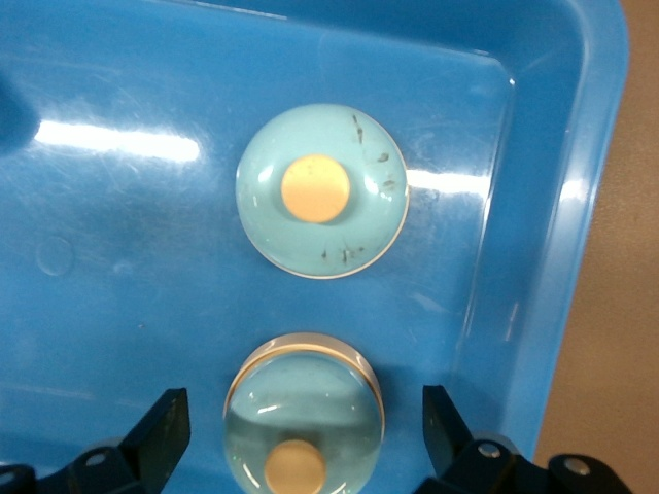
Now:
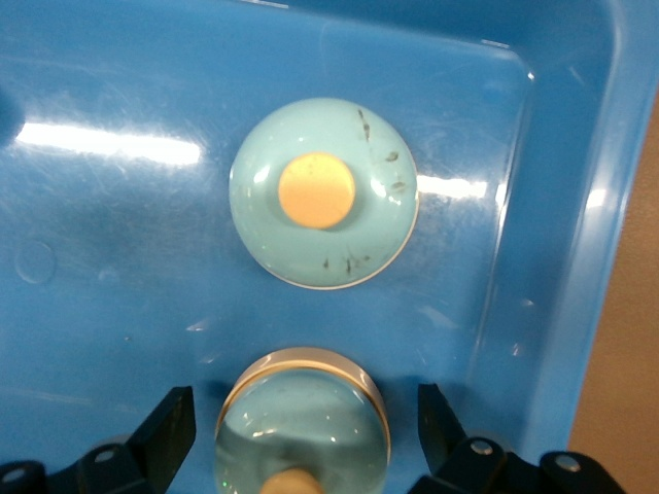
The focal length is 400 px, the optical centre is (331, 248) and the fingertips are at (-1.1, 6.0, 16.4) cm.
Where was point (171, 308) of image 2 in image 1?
[181, 297]
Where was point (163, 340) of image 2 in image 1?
[174, 327]
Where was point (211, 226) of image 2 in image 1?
[218, 222]
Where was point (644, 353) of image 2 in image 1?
[616, 336]
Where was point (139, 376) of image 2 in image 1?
[152, 360]
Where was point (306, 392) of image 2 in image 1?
[307, 372]
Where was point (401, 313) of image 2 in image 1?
[393, 300]
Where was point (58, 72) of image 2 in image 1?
[75, 79]
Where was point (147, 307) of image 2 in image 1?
[159, 296]
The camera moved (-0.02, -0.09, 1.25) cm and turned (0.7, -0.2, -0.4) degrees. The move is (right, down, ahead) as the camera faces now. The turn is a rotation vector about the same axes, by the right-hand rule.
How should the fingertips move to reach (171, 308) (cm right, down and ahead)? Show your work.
In image 1: (181, 297)
Lens distortion: small
Corrected for the turn = (181, 297) rotated by (-0.7, 0.2, 0.4) degrees = (182, 301)
Disparity in x = 182 - 171 = 11 px
Pixels from centre = 182 - 331 = -149 px
Depth = (focal length × move right - pixels from centre × move ahead) / disparity = (400 × (-0.02) - (-149) × 1.25) / 11 = (-8 - (-186.25)) / 11 = 178.25 / 11 = 16.2 cm
Right of the camera = (x - centre x) × depth / focal length = (171 - 331) × 16.2 / 400 = -6.5 cm
Down from the camera = (y - centre y) × depth / focal length = (308 - 248) × 16.2 / 400 = 2.4 cm
Offset = (right, down, depth) - fingertips = (-6.5, 2.4, 16.2) - (-1.1, 6.0, 16.4) = (-5.4, -3.6, -0.2) cm
Would the fingertips close on that exact spot? no
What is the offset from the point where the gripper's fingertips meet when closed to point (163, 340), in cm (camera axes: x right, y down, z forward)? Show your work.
In image 1: (174, 327)
Lens distortion: small
Corrected for the turn = (174, 327) rotated by (-0.7, 0.2, 0.4) degrees = (175, 331)
Disparity in x = 175 - 163 = 12 px
Pixels from centre = 175 - 331 = -156 px
Depth = (focal length × move right - pixels from centre × move ahead) / disparity = (400 × (-0.02) - (-156) × 1.25) / 12 = (-8 - (-195)) / 12 = 187 / 12 = 15.6 cm
Right of the camera = (x - centre x) × depth / focal length = (163 - 331) × 15.6 / 400 = -6.6 cm
Down from the camera = (y - centre y) × depth / focal length = (340 - 248) × 15.6 / 400 = 3.6 cm
Offset = (right, down, depth) - fingertips = (-6.6, 3.6, 15.6) - (-1.1, 6.0, 16.4) = (-5.5, -2.4, -0.8) cm
Would the fingertips close on that exact spot? no
